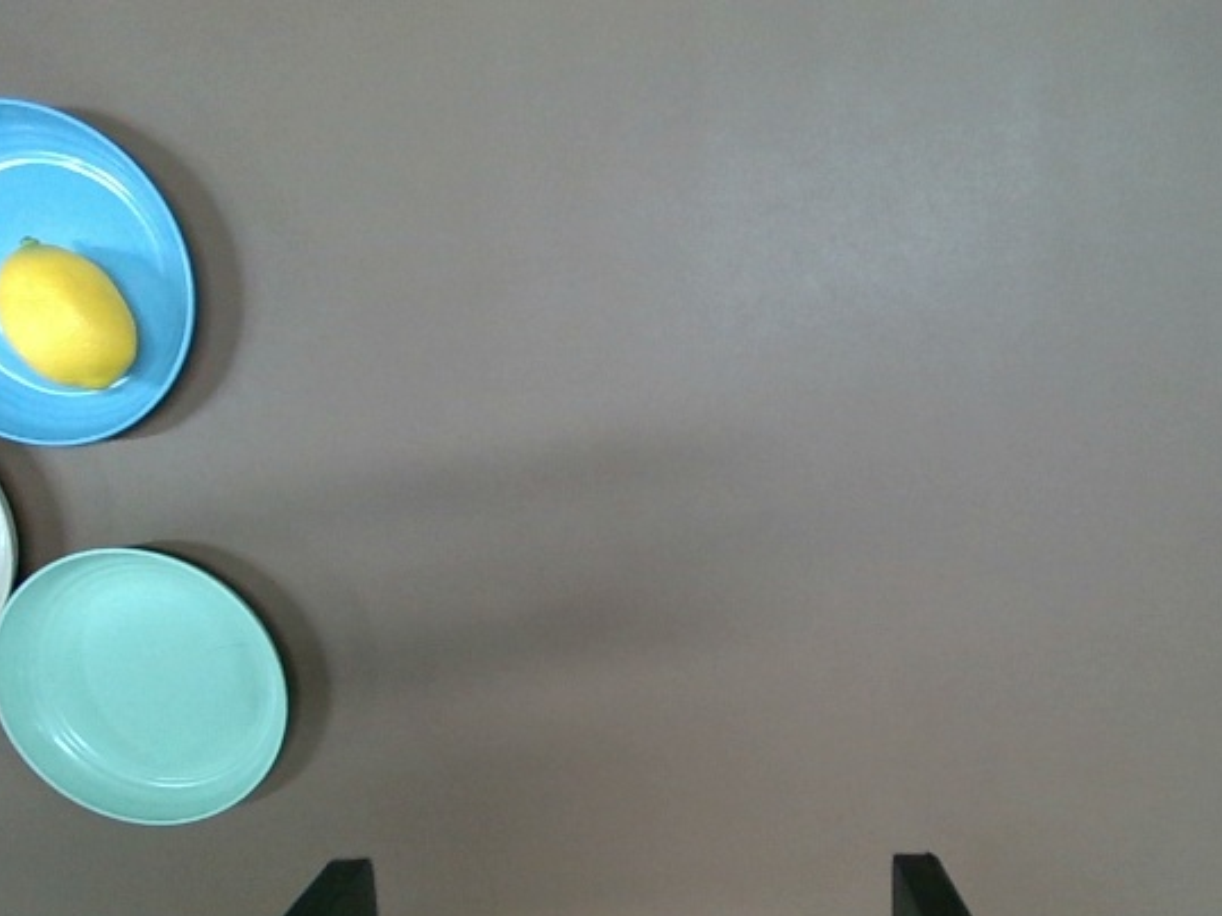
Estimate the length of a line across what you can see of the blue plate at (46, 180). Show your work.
Actual size: about 18.7 cm
Edges: (79, 123), (79, 443)
Size in pixels = 443 - 123 = 320 px
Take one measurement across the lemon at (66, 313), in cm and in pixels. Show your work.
Actual size: about 6.6 cm
Edges: (22, 358), (106, 274)
Size in pixels = sqrt((106 - 22)^2 + (358 - 274)^2) = 119 px
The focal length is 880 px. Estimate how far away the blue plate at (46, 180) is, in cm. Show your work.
Distance = focal length * actual size / size in pixels = 880 * 18.7 / 320 = 51.4 cm
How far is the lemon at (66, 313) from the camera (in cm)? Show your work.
Distance = focal length * actual size / size in pixels = 880 * 6.6 / 119 = 48.8 cm
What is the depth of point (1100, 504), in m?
0.56
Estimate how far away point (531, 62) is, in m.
0.51
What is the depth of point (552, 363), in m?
0.55
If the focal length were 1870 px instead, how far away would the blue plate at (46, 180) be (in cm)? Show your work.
Distance = focal length * actual size / size in pixels = 1870 * 18.7 / 320 = 109.3 cm
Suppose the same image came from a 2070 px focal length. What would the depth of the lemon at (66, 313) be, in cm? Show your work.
Distance = focal length * actual size / size in pixels = 2070 * 6.6 / 119 = 114.8 cm
